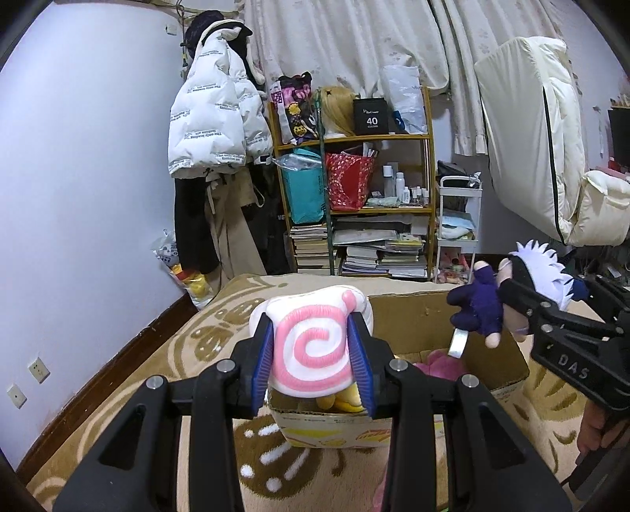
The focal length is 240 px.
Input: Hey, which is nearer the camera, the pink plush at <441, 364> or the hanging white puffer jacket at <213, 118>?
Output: The pink plush, it seems.
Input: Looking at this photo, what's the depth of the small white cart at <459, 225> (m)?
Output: Approximately 0.936 meters.
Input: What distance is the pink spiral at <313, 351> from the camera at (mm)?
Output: Maybe 103 millimeters.
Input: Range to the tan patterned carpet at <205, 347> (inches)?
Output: I'd estimate 15.6 inches.
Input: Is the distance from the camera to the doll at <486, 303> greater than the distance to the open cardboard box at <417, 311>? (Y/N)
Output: N
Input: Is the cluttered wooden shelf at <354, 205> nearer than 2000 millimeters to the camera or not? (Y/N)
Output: Y
